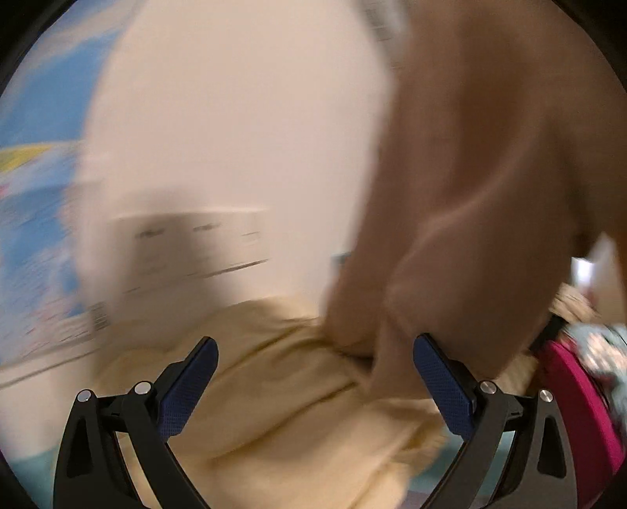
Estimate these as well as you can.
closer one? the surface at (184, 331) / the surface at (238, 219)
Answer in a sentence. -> The surface at (184, 331) is nearer.
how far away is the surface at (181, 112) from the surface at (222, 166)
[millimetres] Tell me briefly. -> Somewhere around 93 mm.
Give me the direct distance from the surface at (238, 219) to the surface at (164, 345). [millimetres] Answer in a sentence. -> They're about 195 mm apart.
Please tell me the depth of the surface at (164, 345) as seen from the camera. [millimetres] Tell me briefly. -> Close to 240 mm.
